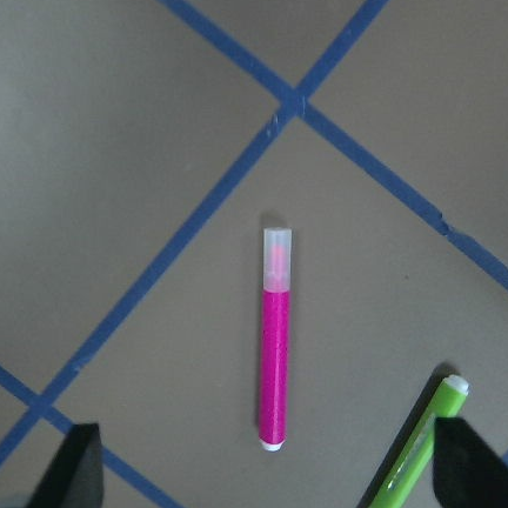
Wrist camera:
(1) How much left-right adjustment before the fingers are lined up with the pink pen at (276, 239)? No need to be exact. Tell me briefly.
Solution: Roughly 18 millimetres to the right.
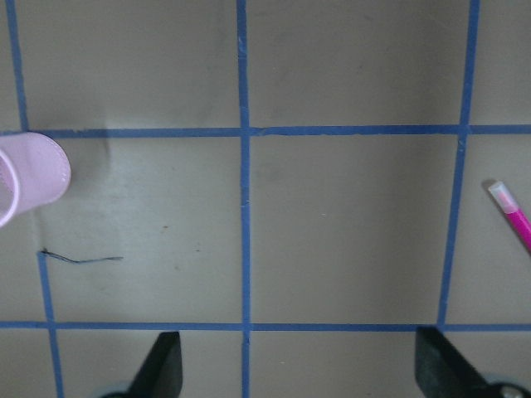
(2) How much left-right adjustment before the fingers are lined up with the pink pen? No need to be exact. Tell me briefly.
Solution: Roughly 246 millimetres to the right.
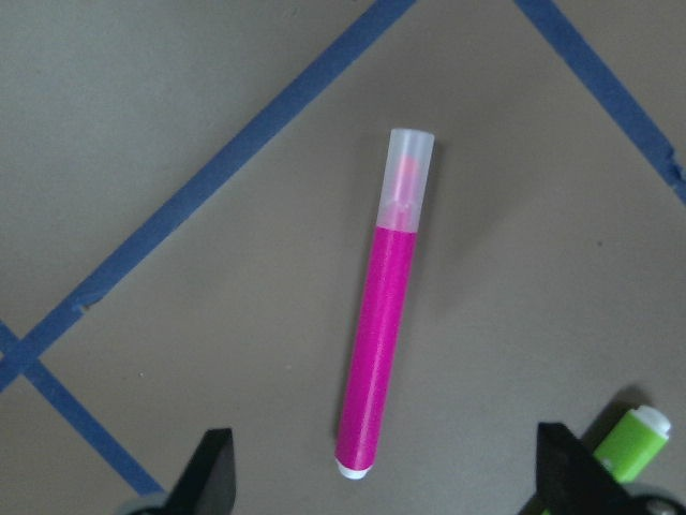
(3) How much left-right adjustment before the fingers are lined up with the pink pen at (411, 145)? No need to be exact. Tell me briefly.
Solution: Roughly 11 millimetres to the right.
